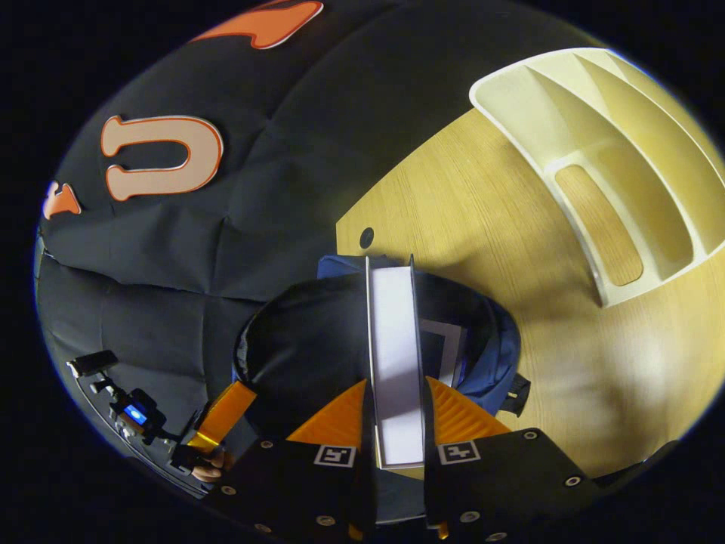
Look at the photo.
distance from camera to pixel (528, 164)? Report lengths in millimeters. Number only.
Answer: 272
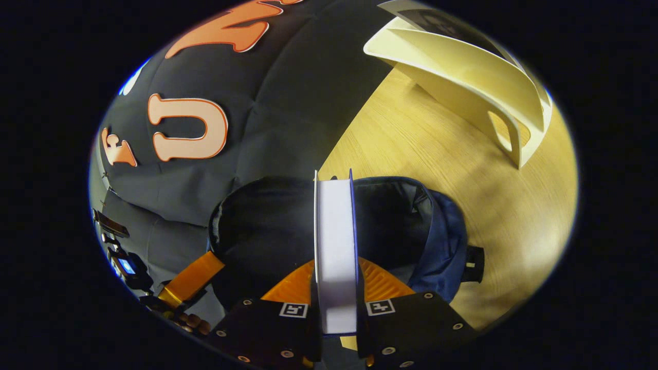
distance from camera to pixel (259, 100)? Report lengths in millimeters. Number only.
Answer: 362
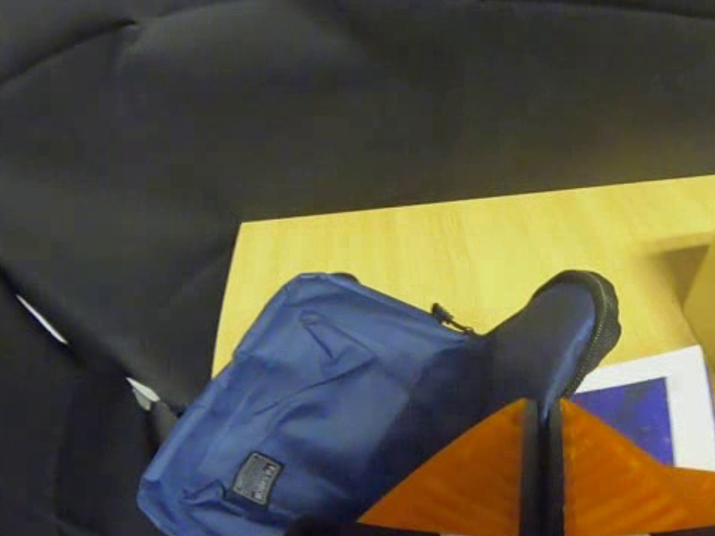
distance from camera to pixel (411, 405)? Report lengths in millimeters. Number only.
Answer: 369
